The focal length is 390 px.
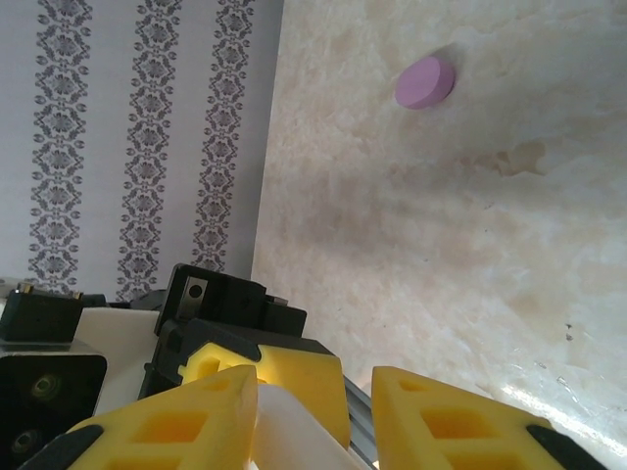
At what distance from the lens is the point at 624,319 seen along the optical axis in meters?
0.24

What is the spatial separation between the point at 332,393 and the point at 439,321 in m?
0.26

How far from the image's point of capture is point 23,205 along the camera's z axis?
2.031ft

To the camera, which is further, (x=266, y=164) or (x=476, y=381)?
(x=266, y=164)

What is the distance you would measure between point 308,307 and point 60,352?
0.46 m

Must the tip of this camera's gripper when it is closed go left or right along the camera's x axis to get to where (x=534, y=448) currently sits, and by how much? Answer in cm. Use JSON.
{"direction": "right", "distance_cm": 3.2}

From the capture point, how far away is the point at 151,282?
744mm

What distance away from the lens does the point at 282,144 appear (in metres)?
0.68

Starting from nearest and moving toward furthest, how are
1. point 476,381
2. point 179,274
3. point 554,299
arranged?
point 179,274 < point 554,299 < point 476,381

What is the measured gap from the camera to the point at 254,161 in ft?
2.63

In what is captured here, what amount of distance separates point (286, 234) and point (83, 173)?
363 millimetres

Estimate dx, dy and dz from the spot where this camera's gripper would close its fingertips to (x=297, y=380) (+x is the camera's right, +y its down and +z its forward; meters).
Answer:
(-0.006, 0.010, 0.031)

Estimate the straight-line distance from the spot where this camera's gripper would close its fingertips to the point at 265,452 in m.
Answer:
0.02

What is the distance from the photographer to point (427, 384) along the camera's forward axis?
8.0 cm

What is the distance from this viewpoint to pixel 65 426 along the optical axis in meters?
0.14

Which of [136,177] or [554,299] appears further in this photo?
[136,177]

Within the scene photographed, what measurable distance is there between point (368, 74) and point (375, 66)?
1.5 centimetres

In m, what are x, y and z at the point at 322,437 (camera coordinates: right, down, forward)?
(0.002, 0.048, 0.093)

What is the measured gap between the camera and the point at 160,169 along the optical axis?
28.13 inches

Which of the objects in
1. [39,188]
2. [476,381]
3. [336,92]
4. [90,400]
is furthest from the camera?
[39,188]

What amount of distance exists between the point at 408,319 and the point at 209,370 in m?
0.30

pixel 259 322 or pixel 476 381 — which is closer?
pixel 259 322

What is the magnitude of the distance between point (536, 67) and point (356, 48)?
0.26 metres

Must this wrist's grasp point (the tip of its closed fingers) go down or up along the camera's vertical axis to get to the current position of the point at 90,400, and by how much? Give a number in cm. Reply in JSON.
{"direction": "down", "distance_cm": 2.5}

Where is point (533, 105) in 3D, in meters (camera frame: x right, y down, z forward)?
(0.171, -0.104, 0.297)

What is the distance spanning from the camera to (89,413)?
143 millimetres

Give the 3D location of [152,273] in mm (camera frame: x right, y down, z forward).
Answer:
(-311, 67, 741)
